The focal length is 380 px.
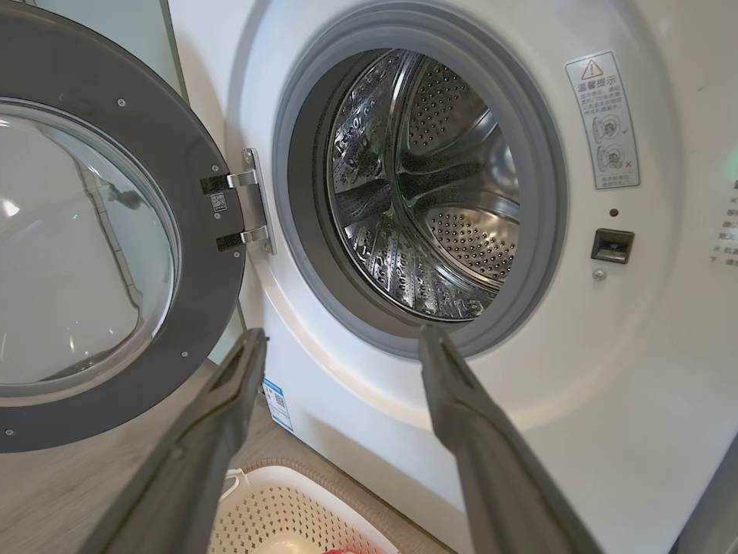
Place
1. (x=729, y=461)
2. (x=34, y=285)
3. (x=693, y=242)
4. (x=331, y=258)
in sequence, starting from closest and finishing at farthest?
(x=693, y=242) → (x=729, y=461) → (x=34, y=285) → (x=331, y=258)

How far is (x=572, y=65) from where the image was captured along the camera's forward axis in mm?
241

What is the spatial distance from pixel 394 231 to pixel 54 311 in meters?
0.558

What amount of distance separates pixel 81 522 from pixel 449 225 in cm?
84.6

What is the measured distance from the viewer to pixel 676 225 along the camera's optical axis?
9.16 inches

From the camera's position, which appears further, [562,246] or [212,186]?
[212,186]

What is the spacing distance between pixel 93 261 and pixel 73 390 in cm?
15.6

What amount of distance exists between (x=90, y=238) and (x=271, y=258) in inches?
8.96

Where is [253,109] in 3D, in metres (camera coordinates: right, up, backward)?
(-0.138, 0.199, -0.440)

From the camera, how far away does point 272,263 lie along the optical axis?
54.8cm

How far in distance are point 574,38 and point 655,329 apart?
19.2 centimetres

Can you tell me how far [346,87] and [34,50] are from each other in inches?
11.52

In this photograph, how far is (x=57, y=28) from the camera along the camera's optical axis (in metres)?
0.293

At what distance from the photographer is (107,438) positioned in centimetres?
76.6

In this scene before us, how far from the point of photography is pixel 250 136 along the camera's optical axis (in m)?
0.465

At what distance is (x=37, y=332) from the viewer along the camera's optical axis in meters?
0.370

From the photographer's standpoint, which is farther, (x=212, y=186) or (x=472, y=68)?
(x=212, y=186)

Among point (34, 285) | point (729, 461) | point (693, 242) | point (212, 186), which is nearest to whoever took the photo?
point (693, 242)

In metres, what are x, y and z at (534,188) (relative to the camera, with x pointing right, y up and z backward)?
(0.120, 0.063, -0.284)

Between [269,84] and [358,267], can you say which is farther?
[358,267]

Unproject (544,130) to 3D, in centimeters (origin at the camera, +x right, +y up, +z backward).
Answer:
(12.0, 10.0, -26.7)

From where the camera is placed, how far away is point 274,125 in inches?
16.98

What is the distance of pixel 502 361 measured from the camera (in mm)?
369
